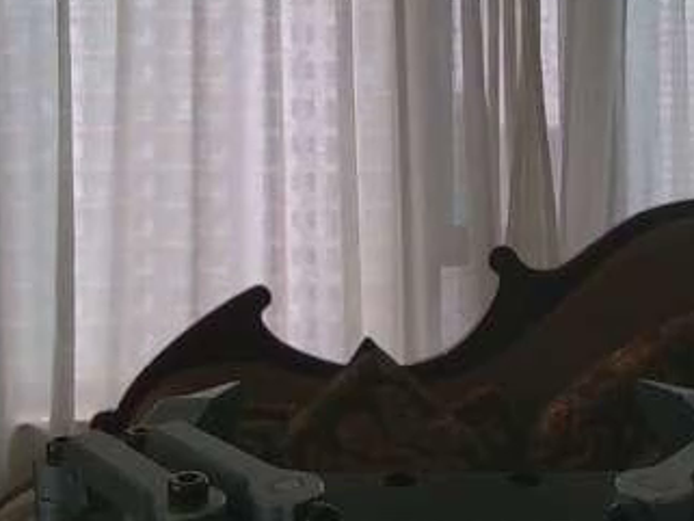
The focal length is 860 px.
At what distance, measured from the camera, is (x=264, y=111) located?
243.8cm

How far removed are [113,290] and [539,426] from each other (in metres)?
1.29

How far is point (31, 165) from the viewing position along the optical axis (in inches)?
93.93

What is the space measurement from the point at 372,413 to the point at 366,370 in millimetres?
94

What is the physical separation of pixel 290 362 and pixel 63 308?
2.762 feet

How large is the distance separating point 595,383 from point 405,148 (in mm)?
1020

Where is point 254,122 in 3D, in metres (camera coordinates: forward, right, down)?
(2.437, -0.265, -0.399)

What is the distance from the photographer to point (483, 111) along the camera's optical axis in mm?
2490

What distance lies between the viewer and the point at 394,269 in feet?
8.19

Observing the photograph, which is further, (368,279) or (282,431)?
(368,279)

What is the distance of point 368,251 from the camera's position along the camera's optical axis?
248.6cm

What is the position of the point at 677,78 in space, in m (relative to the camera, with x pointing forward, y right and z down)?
(2.576, 1.037, -0.570)

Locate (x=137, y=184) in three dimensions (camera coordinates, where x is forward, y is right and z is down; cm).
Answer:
(241.5, -58.6, -21.6)

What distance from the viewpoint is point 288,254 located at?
2.47 metres

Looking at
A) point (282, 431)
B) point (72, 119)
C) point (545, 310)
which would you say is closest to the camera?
point (282, 431)

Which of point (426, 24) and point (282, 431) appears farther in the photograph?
point (426, 24)

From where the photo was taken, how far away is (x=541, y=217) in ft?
8.26

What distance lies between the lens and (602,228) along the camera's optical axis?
100.51 inches

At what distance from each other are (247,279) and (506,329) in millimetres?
834

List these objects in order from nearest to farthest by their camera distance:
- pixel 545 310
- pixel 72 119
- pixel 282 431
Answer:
pixel 282 431
pixel 545 310
pixel 72 119

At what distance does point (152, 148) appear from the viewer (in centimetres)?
241.3

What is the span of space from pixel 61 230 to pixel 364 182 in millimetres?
854

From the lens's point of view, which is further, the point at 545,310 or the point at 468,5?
the point at 468,5
